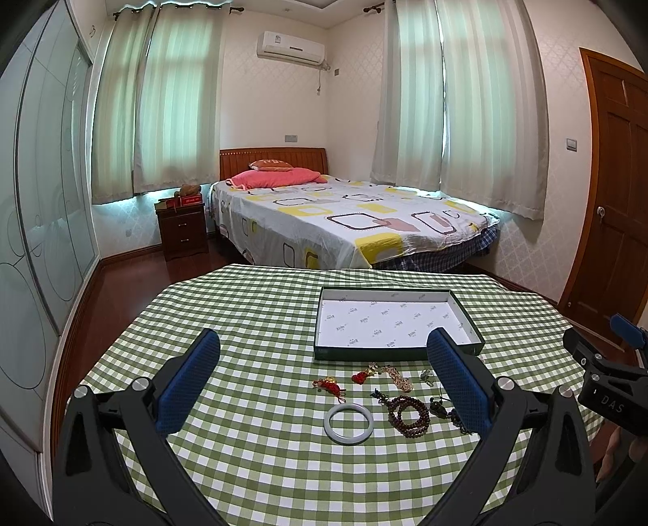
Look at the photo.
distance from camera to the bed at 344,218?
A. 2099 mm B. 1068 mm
B
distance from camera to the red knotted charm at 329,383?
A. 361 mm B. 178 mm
A
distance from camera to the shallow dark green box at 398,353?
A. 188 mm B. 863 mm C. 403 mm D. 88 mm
C
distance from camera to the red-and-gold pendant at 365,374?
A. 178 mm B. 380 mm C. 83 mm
B
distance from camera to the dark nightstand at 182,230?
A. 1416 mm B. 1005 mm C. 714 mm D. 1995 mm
D
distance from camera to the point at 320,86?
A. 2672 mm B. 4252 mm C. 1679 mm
A
